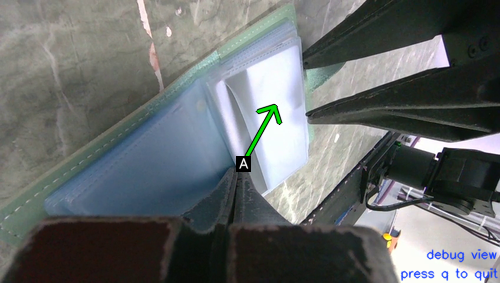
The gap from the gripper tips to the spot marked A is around 1.7in.
